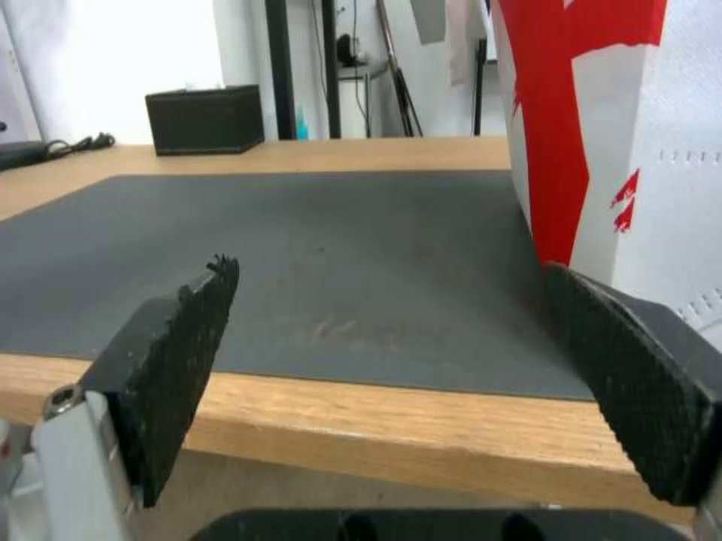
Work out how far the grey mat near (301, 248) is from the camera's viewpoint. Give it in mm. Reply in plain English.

The grey mat near (301, 248) has a depth from the camera of 376 millimeters.

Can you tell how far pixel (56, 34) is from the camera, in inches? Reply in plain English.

Relative to the camera, pixel (56, 34) sits at a depth of 35.1 inches.

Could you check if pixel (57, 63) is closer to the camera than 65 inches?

yes

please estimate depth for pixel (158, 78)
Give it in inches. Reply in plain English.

Pixel (158, 78) is at a depth of 34.7 inches.

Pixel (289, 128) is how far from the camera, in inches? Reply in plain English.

The distance from the camera to pixel (289, 128) is 39.4 inches.

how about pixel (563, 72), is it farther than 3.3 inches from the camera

yes

